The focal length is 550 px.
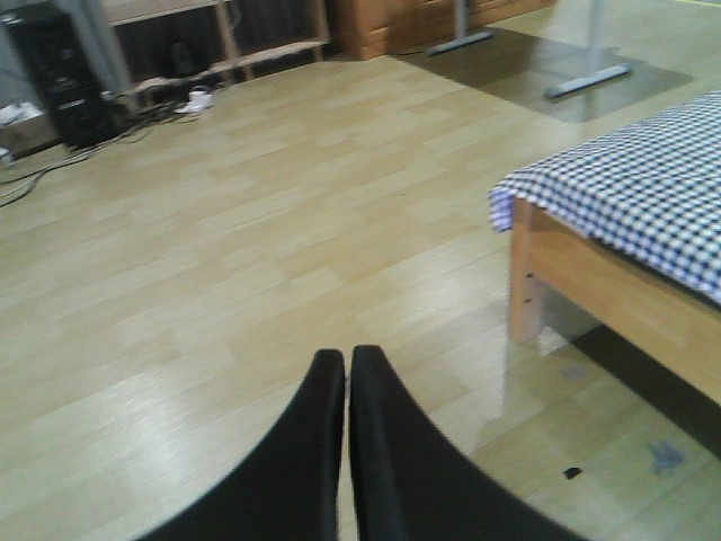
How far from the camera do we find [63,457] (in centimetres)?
124.7

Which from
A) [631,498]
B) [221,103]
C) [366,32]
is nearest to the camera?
[631,498]

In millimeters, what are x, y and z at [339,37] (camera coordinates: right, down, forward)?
(-50, -1342, 3557)

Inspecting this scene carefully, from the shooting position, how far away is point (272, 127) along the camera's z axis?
2701 mm

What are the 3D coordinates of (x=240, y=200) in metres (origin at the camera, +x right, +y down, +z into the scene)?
(-0.411, -0.185, 2.140)

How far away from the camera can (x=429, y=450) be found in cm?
7.9

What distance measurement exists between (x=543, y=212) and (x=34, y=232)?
1881mm

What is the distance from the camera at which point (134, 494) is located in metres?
1.15

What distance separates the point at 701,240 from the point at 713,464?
20.06 inches

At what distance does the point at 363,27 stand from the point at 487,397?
266.4 centimetres

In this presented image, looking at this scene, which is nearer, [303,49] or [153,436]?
[153,436]

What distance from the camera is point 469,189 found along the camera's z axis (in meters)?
1.99

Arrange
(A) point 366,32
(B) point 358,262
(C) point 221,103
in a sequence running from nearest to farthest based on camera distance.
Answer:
(B) point 358,262
(C) point 221,103
(A) point 366,32

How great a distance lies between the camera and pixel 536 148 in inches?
85.82

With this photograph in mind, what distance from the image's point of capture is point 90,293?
1750 millimetres

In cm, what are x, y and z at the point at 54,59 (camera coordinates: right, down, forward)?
(-132.8, -85.9, 254.4)

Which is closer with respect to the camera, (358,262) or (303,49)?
(358,262)

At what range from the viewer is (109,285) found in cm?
177.3

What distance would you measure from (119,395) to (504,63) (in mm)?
2558

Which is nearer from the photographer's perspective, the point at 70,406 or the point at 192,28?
the point at 70,406

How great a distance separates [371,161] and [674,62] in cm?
164.7

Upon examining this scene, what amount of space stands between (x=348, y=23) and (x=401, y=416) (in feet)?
11.80

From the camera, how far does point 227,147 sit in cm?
258.2
